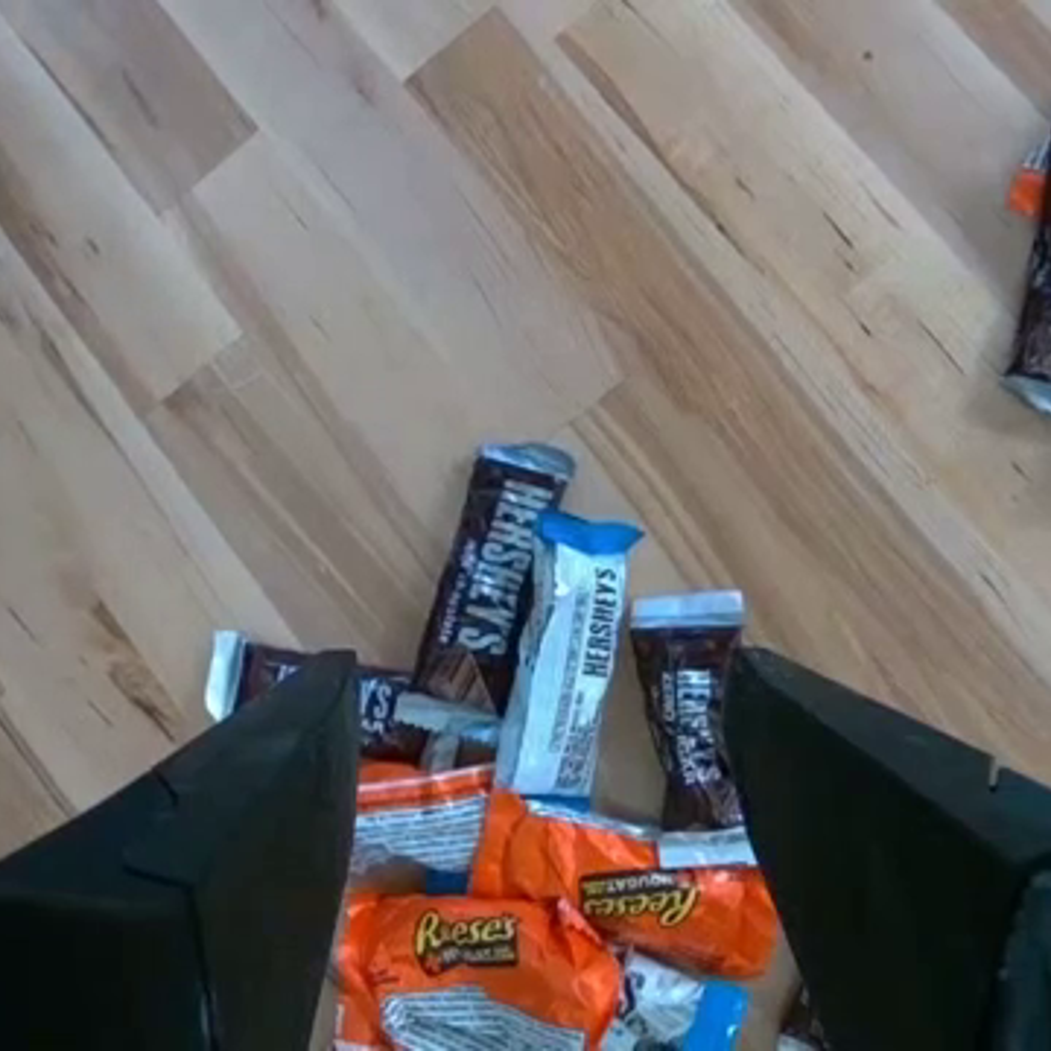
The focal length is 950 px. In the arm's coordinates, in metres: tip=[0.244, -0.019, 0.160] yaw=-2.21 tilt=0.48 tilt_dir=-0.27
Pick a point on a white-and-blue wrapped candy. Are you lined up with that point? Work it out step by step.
White-and-blue wrapped candy: pixel (570, 658)
Going straight down, the gripper lands at: (611, 645)
Error right in the image ≈ -0.011 m
Error up in the image ≈ -0.003 m
Image right, in the arm's axes = (cos(yaw), sin(yaw)) = (cos(-2.21), sin(-2.21)) = (-0.597, -0.803)
Image up, in the arm's axes = (-sin(yaw), cos(yaw)) = (0.803, -0.597)
Move = error right × image right + error up × image up = -0.011 × (-0.597, -0.803) + (-0.003) × (0.803, -0.597) = (0.004, 0.011) m
Target = tip + move = (0.244, -0.019) + (0.004, 0.011) = (0.248, -0.008) m
Distance to move = √(0.004² + 0.011²) = 0.012 m
Lined up (within 0.02 m)? 0.012 < 0.02, so yes
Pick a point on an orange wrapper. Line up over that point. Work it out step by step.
Orange wrapper: pixel (462, 950)
Going straight down, the gripper lands at: (611, 645)
Error right in the image ≈ -0.039 m
Error up in the image ≈ -0.081 m
Image right, in the arm's axes = (cos(yaw), sin(yaw)) = (cos(-2.21), sin(-2.21)) = (-0.597, -0.803)
Image up, in the arm's axes = (-sin(yaw), cos(yaw)) = (0.803, -0.597)
Move = error right × image right + error up × image up = -0.039 × (-0.597, -0.803) + (-0.081) × (0.803, -0.597) = (-0.042, 0.080) m
Target = tip + move = (0.244, -0.019) + (-0.042, 0.080) = (0.202, 0.061) m
Distance to move = √((-0.042)² + 0.080²) = 0.090 m
Lined up already (within 0.02 m)? 0.090 ≥ 0.02, so no
